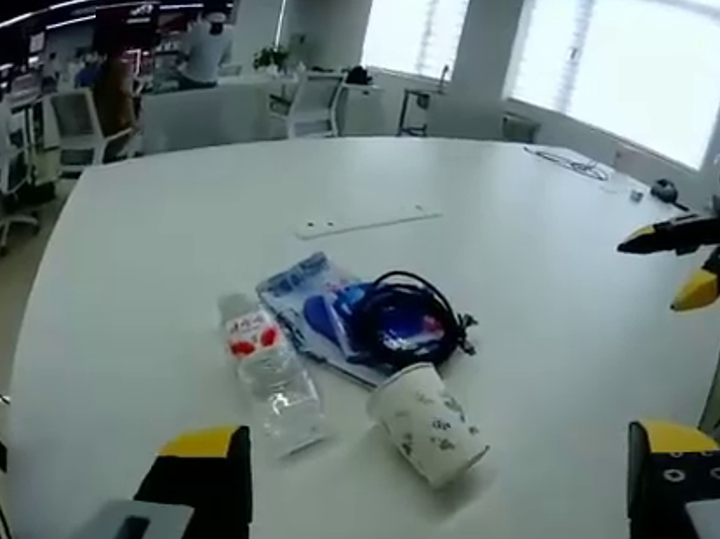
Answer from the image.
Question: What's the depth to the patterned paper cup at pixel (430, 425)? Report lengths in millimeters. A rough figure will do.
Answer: 236mm

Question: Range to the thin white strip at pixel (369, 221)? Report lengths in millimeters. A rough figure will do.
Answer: 640mm

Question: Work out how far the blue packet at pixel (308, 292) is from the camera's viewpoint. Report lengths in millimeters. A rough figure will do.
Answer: 436mm

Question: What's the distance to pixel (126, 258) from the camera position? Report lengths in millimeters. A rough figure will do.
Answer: 469mm

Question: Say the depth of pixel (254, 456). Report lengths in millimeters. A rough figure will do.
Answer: 261mm

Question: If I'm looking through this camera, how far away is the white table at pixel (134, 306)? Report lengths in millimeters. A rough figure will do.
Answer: 389mm

